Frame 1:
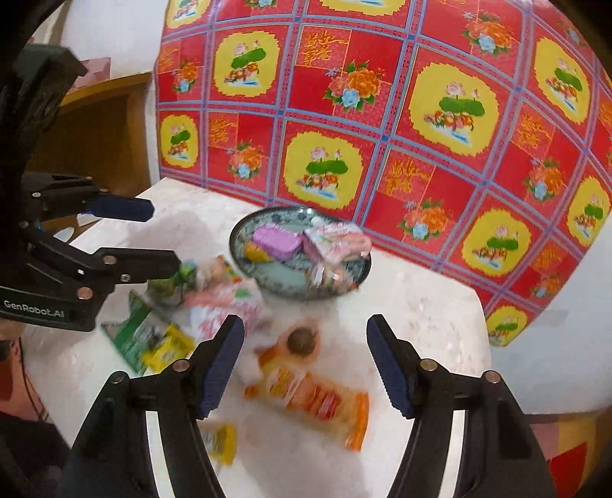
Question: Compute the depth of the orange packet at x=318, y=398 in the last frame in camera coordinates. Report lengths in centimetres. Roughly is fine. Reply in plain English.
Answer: The depth is 15 cm.

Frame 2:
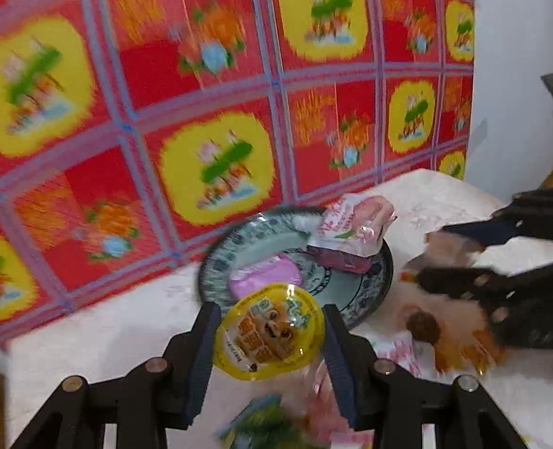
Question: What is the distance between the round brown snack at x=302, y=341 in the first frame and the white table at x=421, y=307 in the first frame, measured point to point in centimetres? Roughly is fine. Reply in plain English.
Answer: About 16 cm, straight-line.

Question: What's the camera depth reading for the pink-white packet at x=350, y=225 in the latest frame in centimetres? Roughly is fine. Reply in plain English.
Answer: It's roughly 24 cm from the lens.

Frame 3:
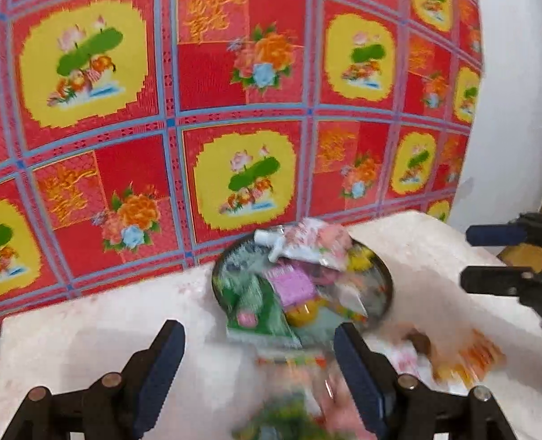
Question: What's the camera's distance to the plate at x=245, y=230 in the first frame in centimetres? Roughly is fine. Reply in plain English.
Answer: Close to 30 cm.

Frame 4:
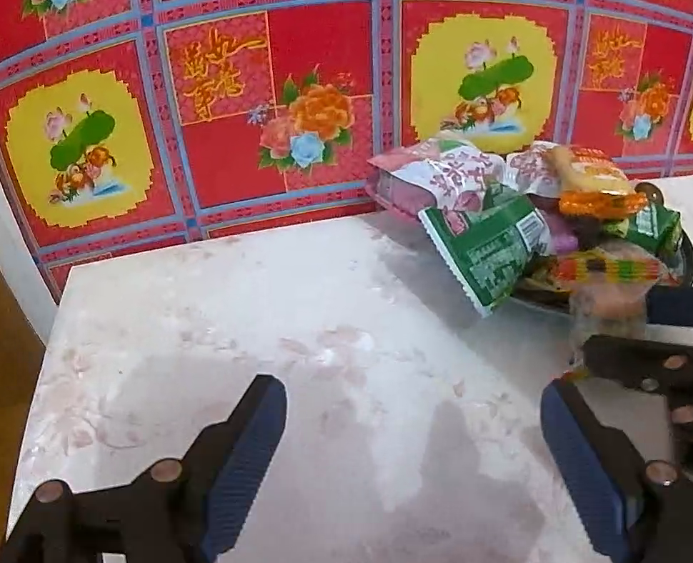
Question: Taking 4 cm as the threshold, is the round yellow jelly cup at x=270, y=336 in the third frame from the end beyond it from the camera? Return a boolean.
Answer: true

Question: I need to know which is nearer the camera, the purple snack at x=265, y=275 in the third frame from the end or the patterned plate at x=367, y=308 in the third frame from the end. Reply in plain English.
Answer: The patterned plate is closer.

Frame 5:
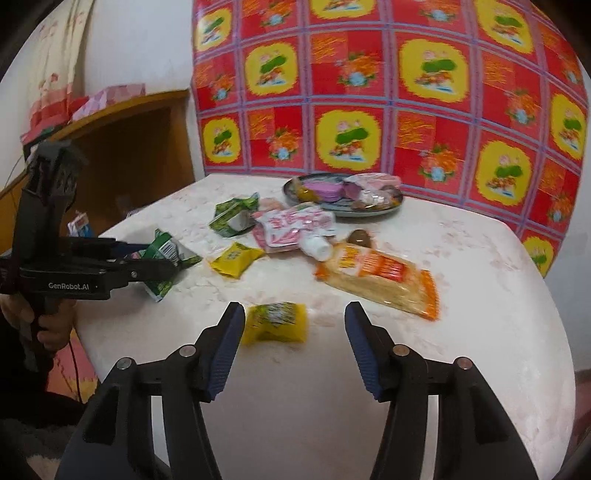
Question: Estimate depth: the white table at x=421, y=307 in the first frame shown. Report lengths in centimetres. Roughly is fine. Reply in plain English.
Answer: Close to 26 cm.

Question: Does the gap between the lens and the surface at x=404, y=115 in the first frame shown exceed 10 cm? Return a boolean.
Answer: true

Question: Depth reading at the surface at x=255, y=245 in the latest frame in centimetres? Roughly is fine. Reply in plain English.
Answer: 23 cm from the camera.

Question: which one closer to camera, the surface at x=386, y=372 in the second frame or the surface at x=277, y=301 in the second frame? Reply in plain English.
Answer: The surface at x=386, y=372 in the second frame, by the look of it.

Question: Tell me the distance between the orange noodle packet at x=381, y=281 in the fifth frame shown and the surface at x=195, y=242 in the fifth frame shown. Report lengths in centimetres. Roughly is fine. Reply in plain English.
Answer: It's about 20 cm.

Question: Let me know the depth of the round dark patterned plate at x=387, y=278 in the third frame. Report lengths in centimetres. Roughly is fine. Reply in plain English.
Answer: Maybe 25 cm.

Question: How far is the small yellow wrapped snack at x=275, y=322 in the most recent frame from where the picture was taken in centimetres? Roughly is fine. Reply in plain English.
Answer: Its depth is about 13 cm.

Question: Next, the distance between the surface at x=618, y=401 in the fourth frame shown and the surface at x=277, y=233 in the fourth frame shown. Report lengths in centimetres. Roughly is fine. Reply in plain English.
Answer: Roughly 23 cm.

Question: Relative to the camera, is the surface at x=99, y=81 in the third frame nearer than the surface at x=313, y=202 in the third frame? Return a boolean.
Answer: true

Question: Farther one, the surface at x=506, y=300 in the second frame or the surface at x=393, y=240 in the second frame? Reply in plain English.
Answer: Farther: the surface at x=393, y=240 in the second frame

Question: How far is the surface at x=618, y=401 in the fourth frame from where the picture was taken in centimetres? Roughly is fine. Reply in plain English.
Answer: About 16 cm from the camera.

